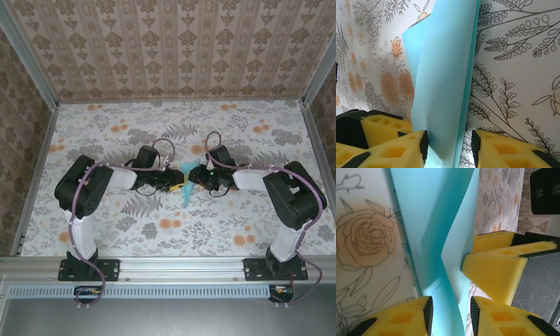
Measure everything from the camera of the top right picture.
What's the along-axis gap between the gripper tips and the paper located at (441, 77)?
1.2 centimeters
